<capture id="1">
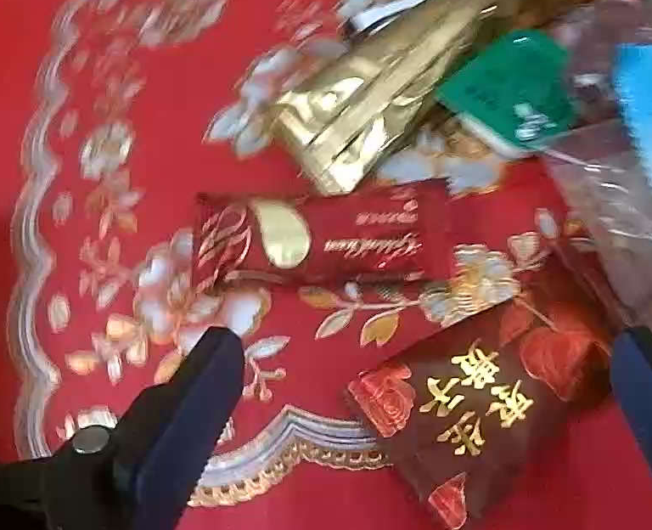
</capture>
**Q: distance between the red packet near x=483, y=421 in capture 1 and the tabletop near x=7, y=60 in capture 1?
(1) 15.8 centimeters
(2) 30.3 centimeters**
2

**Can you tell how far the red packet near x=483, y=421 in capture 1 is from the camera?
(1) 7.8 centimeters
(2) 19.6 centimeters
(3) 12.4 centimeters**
3

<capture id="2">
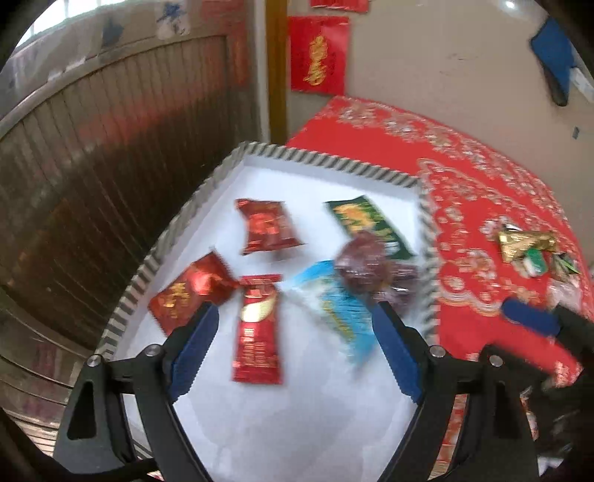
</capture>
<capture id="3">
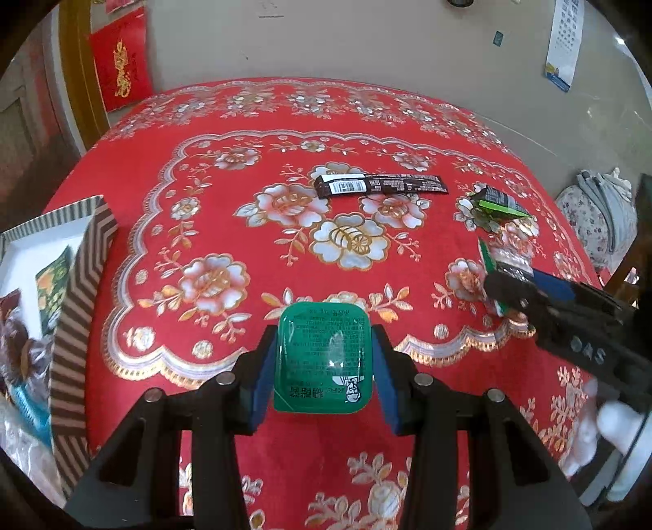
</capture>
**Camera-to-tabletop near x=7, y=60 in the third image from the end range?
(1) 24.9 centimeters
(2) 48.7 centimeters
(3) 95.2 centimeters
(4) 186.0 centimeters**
1

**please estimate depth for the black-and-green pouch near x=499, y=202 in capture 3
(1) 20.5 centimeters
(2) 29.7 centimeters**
1

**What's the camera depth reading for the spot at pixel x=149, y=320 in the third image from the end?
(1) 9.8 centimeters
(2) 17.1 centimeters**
2

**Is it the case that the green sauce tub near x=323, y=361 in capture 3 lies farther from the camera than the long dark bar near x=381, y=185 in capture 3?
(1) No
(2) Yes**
1

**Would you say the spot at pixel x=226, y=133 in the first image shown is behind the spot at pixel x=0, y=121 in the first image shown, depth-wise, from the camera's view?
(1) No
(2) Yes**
1

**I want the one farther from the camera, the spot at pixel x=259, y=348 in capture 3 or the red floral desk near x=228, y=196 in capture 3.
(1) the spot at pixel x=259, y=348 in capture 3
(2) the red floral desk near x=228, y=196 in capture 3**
2

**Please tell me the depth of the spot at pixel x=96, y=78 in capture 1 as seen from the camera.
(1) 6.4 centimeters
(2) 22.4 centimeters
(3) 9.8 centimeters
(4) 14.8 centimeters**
2

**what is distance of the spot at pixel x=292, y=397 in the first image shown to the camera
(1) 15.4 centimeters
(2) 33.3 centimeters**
1

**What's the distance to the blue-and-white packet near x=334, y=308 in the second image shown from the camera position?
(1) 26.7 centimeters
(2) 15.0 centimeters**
2

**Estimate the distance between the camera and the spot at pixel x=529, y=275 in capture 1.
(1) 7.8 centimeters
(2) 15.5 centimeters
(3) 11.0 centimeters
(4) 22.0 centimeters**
2

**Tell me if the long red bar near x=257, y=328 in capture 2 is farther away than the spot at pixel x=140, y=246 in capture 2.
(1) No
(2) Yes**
1

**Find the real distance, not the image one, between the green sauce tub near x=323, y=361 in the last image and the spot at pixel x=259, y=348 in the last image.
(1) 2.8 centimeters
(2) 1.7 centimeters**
1

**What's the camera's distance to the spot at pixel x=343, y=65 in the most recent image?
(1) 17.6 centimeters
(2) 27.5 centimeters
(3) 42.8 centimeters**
3

